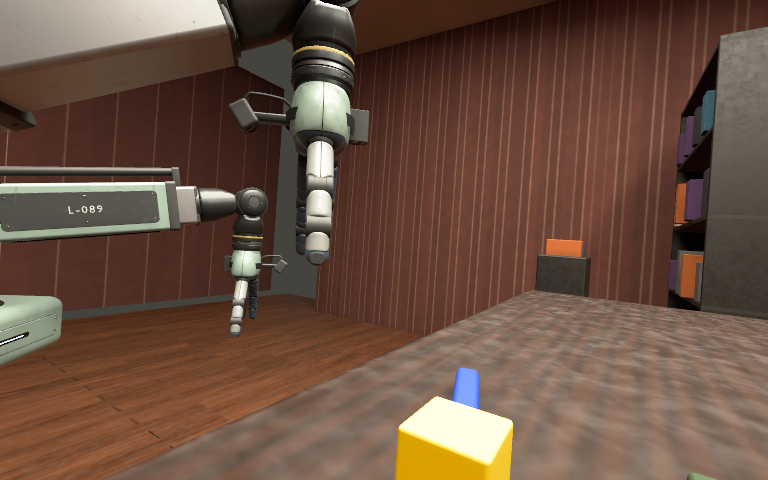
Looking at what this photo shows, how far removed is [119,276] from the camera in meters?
5.142

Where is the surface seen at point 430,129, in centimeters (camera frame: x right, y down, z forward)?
(61.7, -146.6, 473.8)

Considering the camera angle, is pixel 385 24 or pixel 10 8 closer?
pixel 10 8

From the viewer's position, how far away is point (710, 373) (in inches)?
22.19

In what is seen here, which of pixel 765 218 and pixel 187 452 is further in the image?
pixel 765 218

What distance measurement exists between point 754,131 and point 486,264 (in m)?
2.670

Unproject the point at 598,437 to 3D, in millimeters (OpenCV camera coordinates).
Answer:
(206, 189, 343)

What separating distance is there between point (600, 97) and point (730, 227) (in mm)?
2353

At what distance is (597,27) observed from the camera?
12.290ft

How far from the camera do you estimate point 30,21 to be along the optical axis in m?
0.246

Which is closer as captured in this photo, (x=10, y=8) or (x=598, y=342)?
(x=10, y=8)

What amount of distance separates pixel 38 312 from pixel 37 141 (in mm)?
5382

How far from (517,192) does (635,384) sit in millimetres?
3889

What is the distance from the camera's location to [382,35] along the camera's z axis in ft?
16.010

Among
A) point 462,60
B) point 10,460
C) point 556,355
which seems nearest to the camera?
point 556,355

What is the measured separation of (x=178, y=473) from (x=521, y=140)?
4.430 meters

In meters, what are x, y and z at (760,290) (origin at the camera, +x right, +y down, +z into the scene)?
(1.907, 0.256, 1.810)

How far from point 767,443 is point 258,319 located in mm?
5113

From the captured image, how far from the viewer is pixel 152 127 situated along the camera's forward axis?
17.680 feet

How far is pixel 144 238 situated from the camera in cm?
538.8

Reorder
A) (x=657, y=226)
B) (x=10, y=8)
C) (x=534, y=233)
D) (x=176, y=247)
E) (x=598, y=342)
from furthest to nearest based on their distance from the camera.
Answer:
(x=176, y=247), (x=534, y=233), (x=657, y=226), (x=598, y=342), (x=10, y=8)

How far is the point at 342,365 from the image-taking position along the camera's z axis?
11.141 ft

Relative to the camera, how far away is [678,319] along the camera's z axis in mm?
1053
